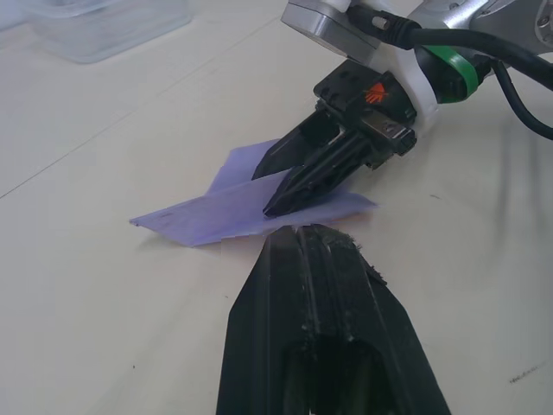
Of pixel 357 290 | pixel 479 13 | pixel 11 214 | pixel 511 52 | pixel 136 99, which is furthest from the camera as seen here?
pixel 136 99

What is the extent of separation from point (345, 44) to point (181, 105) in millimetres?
221

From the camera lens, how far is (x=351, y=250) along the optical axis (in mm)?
72

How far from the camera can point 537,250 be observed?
19.0 centimetres

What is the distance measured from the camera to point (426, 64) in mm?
178

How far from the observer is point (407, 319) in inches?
2.48

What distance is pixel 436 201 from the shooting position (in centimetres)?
22.2

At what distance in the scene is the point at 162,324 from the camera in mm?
180

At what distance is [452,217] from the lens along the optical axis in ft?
0.693

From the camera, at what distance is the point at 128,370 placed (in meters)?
0.164

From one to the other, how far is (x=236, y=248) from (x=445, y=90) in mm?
149

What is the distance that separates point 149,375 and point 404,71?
195 millimetres

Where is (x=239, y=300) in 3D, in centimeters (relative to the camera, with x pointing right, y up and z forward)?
(-0.8, -1.9, 6.9)

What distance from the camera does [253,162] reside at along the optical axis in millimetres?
243

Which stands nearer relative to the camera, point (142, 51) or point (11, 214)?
point (11, 214)

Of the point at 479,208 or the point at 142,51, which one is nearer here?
the point at 479,208

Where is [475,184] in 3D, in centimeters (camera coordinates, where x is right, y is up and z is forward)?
(13.6, 1.5, 23.0)

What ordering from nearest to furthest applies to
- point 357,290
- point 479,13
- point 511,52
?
point 357,290 → point 511,52 → point 479,13

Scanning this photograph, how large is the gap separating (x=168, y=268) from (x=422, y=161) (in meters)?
0.192

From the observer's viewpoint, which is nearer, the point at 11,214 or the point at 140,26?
the point at 11,214

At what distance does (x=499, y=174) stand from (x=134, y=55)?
0.444 metres

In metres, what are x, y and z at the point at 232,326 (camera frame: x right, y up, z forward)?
(-0.008, -0.022, 0.064)

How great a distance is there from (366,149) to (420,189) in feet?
0.227
